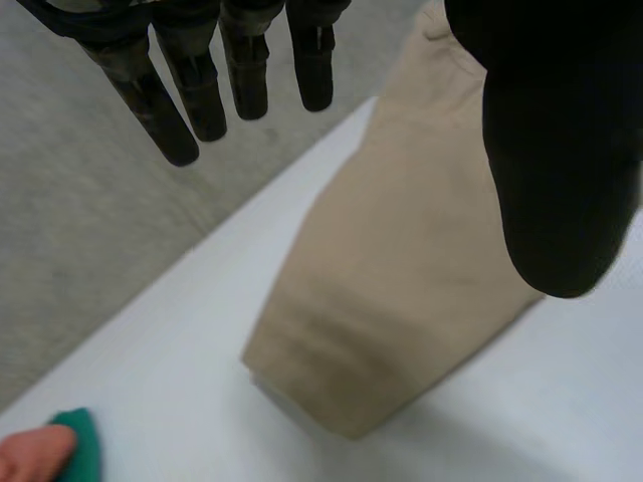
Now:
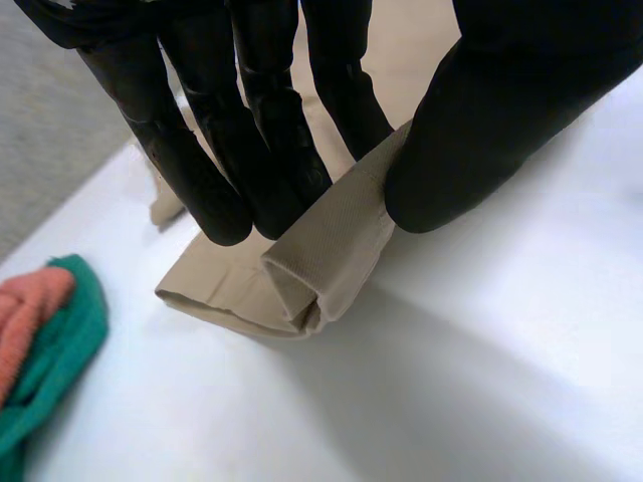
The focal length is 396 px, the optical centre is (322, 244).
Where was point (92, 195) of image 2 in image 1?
[113, 331]
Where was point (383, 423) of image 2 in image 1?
out of view
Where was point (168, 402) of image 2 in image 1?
out of view
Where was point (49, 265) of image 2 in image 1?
[52, 422]
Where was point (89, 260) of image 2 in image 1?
[94, 413]
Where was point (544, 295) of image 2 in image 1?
out of view
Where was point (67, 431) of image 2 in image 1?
out of view
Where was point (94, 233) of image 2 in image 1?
[106, 378]
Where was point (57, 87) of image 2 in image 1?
[97, 227]
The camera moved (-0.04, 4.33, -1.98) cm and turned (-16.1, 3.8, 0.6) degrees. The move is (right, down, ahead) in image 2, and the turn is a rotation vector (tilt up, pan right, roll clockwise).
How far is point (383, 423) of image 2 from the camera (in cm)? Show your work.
In image 1: out of view, so can't triangulate
Estimated depth ≈ 18.9 cm
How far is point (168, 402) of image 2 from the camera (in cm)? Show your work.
In image 1: out of view, so can't triangulate
Estimated depth ≈ 26.2 cm
